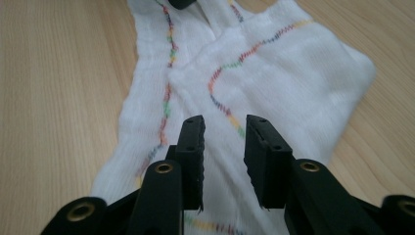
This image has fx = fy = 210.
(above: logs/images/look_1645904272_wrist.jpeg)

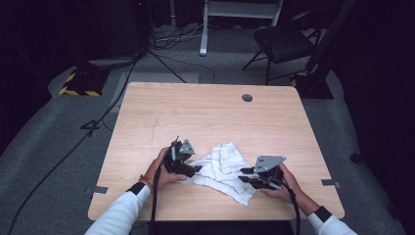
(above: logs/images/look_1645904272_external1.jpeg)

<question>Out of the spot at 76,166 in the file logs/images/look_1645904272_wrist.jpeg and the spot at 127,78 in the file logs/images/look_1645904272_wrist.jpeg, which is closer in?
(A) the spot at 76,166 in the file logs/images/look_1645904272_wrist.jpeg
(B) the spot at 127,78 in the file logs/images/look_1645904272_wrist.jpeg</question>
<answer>(A)</answer>
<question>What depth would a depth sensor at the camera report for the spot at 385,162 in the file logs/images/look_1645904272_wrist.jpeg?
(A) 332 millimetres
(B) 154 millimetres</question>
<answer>(B)</answer>
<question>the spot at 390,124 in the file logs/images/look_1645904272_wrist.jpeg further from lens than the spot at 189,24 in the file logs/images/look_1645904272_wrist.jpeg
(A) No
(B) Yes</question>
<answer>(A)</answer>
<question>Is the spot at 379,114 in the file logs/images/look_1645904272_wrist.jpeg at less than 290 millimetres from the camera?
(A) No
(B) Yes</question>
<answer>(B)</answer>
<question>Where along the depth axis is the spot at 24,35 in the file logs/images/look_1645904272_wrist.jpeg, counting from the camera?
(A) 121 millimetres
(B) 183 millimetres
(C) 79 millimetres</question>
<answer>(B)</answer>
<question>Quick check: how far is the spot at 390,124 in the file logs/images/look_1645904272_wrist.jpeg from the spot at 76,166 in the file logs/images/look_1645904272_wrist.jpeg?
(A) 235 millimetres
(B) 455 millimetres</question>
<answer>(A)</answer>
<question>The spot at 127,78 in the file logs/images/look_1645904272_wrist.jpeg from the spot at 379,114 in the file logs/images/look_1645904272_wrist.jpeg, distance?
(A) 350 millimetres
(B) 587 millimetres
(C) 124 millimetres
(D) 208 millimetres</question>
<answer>(D)</answer>
